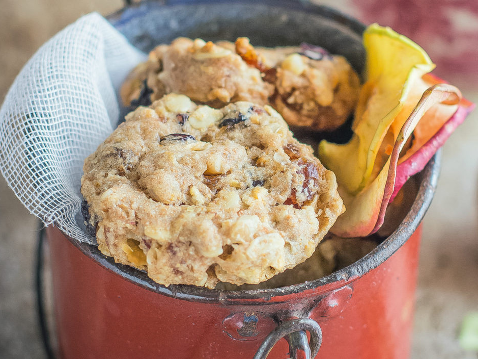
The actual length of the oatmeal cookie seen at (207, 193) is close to 6.3 cm.
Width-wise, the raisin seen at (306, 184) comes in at 0.7 cm.
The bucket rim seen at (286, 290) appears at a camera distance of 21.5 cm.
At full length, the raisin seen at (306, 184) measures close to 1.2 cm.
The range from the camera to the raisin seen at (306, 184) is 22.4 cm.
